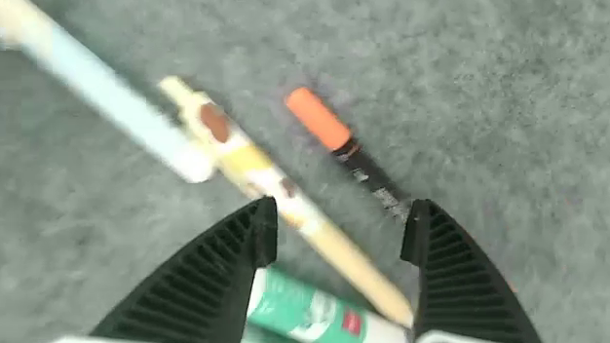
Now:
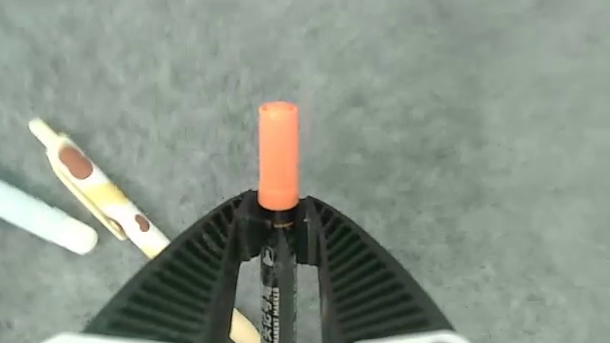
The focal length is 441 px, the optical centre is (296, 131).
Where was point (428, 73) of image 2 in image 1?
out of view
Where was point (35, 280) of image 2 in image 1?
[141, 195]
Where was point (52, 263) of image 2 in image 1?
[161, 182]
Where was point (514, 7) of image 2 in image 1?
out of view
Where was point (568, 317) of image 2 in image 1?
out of view
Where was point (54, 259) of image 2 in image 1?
[164, 178]
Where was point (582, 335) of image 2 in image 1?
out of view
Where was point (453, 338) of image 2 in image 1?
on the gripper
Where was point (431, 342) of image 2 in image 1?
on the gripper
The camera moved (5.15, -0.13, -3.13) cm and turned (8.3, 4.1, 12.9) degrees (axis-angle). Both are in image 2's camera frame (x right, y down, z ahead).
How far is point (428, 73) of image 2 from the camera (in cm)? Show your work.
In image 1: out of view, so can't triangulate
Depth ≈ 24.3 cm
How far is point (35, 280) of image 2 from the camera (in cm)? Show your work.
In image 1: (141, 195)
Lens distortion: small
Without the rotation = (141, 195) rotated by (-8.3, -4.1, -12.9) degrees = (125, 304)
Shift in x = 125 − 35 = 90 px
Pixels from centre = 125 − 296 = -171 px
Depth = (focal length × move right − pixels from centre × move ahead) ÷ shift = (441 × 5.15 − (-171) × (-3.13)) ÷ 90 = (2271.15 − 535.23) ÷ 90 = 1735.92 ÷ 90 = 19.3 cm
